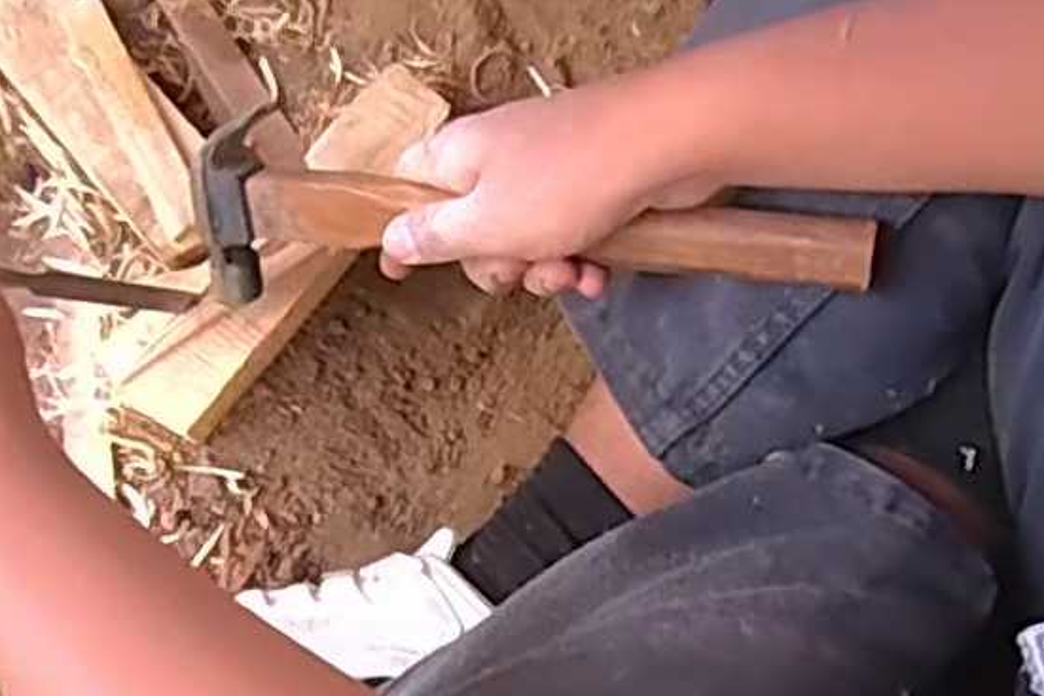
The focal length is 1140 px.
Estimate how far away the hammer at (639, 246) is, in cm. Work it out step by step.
Opposite edges: (208, 241), (878, 224)
Physical span across the view ~ 26.9 cm
Span in pixels = sqrt((878 - 208)**2 + (241 - 224)**2) = 670 px
Distance from the camera = focal length * physical span / span in pixels = 1140 * 26.9 / 670 = 45.8 cm
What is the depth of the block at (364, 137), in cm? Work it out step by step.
Opposite edges: (421, 79), (133, 415)
Physical span across the view ~ 21.7 cm
Span in pixels = sqrt((421 - 133)**2 + (415 - 79)**2) = 443 px
Distance from the camera = focal length * physical span / span in pixels = 1140 * 21.7 / 443 = 55.8 cm
